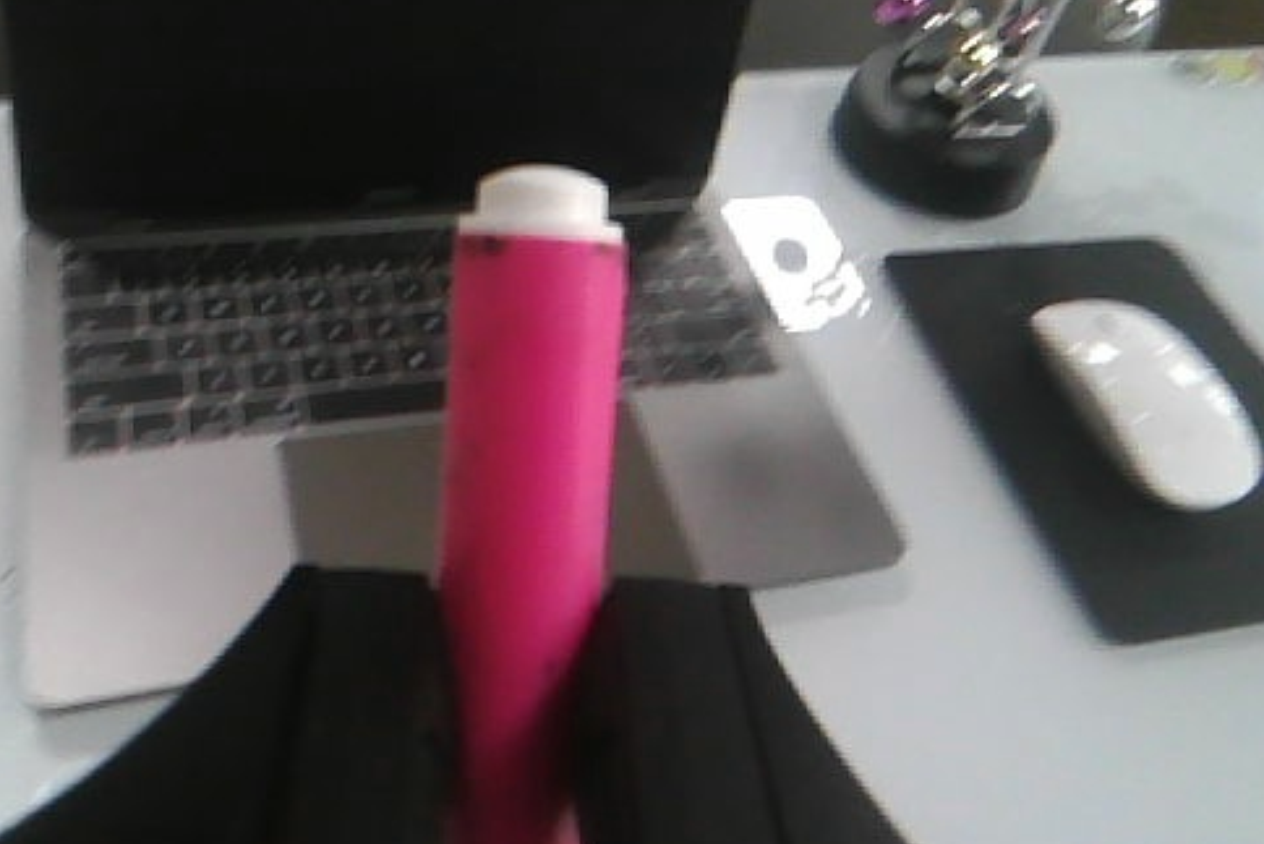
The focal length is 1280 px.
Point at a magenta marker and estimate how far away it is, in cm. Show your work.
Location: (536, 254)
Edge pixels: (444, 615), (588, 624)
Span in pixels = √((588 - 444)² + (624 - 615)²) = 144 px
True span ≈ 1.2 cm
Distance from the camera = focal length × true span / span in pixels = 1280 × 1.2 / 144 = 10.7 cm
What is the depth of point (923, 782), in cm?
41.7
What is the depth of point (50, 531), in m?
0.42
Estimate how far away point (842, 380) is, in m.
0.54
